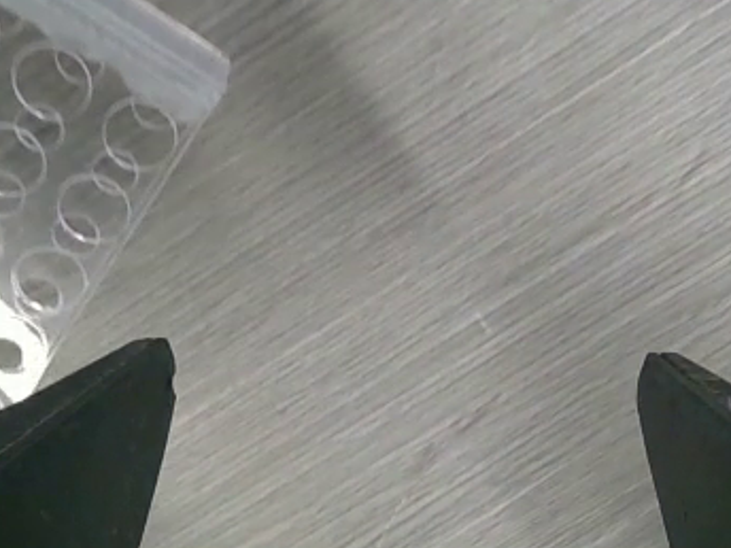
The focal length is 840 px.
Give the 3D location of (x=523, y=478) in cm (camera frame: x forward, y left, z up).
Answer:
(26.1, -5.0, -6.5)

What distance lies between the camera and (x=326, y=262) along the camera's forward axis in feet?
0.73

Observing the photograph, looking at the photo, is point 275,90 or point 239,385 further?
point 239,385

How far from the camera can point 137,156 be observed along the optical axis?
20.7cm

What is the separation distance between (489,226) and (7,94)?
0.12 meters

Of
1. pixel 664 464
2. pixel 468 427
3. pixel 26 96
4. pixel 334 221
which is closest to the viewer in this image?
pixel 664 464

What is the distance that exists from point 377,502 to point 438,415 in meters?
0.04

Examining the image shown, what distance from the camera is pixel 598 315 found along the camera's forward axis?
0.789 feet

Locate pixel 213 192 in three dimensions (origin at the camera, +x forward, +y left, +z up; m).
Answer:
(0.213, 0.038, 0.021)

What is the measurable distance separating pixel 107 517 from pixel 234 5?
122 millimetres

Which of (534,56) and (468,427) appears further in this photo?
(468,427)

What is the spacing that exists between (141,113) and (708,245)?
0.523 feet

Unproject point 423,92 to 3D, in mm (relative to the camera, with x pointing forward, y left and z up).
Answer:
(208, -15, 46)

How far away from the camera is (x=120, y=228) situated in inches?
8.39

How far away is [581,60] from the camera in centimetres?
21.0

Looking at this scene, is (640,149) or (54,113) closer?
(54,113)

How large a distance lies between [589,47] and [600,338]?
86 mm

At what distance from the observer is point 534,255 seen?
0.756 ft

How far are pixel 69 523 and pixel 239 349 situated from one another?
0.397 feet

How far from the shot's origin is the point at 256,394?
237 millimetres

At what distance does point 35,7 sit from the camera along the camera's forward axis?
0.19m

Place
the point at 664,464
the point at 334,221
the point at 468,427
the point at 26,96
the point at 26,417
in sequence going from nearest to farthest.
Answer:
the point at 26,417 → the point at 664,464 → the point at 26,96 → the point at 334,221 → the point at 468,427

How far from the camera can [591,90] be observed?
0.699ft
